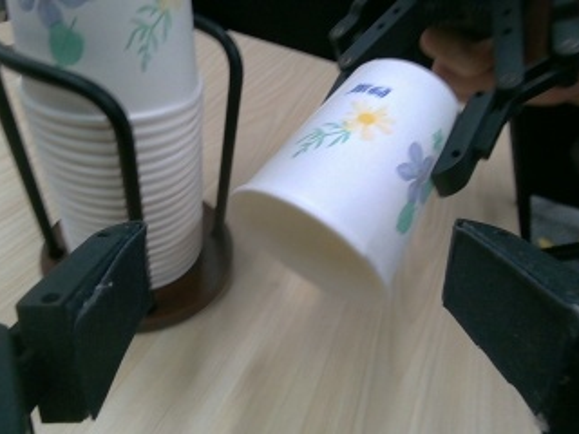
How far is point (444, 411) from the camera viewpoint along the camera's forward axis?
0.654 ft

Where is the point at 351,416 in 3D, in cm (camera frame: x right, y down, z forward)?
(2.9, 9.4, 18.7)

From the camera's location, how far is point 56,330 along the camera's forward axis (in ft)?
0.20

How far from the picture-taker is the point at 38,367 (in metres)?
0.06

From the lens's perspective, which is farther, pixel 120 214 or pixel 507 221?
pixel 507 221

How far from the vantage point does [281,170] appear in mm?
131

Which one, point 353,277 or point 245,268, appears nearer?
point 353,277

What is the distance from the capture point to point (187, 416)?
0.17 m

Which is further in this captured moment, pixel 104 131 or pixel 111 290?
pixel 104 131

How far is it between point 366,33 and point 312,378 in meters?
0.17

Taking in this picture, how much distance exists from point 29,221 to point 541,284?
262 mm

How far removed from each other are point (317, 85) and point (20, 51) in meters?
0.38

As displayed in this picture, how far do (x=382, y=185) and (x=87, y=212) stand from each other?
4.76 inches

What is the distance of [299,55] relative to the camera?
54.5cm

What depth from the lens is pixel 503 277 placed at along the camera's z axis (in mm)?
72

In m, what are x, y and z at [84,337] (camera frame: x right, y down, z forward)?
(-0.035, 0.021, 0.064)

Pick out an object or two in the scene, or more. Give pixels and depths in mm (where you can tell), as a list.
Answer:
- black wire holder (129, 158)
- held cup (355, 170): 129 mm

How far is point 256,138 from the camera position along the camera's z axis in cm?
35.8
